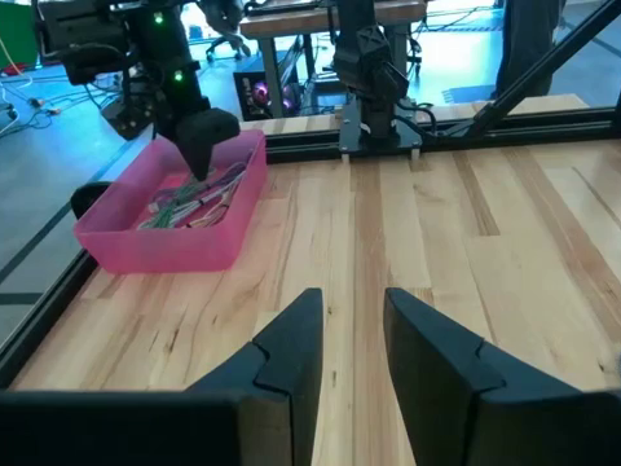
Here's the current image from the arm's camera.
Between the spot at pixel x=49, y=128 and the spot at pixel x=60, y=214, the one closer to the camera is the spot at pixel x=60, y=214.
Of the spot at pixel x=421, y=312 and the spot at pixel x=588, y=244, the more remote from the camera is the spot at pixel x=588, y=244.
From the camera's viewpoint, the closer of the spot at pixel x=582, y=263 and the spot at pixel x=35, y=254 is the spot at pixel x=582, y=263.
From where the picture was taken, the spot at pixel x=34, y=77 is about 4.72 meters away.
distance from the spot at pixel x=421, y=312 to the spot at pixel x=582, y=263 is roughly 0.42 meters
